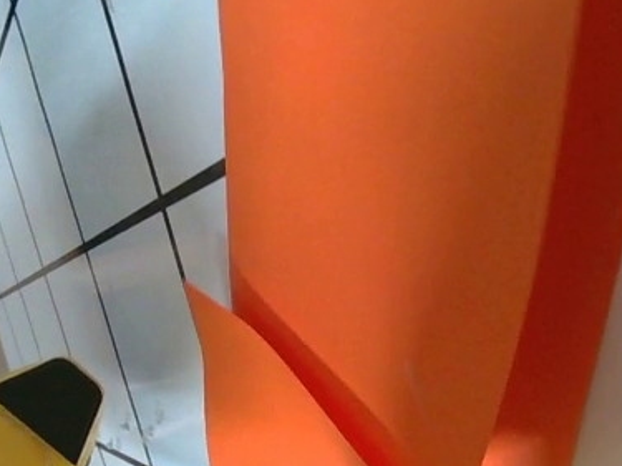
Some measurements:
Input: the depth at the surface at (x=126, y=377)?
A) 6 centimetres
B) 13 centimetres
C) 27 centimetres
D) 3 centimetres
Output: C
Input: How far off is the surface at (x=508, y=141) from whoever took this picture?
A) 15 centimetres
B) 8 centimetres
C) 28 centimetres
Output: B
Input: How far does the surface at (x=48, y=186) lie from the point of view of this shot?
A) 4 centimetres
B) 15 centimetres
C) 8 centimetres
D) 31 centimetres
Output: D
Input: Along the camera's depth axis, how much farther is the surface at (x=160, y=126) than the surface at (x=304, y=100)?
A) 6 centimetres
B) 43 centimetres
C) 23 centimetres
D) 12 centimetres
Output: A
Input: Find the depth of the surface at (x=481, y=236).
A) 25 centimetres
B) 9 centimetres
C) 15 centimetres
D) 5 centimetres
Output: B
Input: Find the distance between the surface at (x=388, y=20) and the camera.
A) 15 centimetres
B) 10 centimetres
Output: B
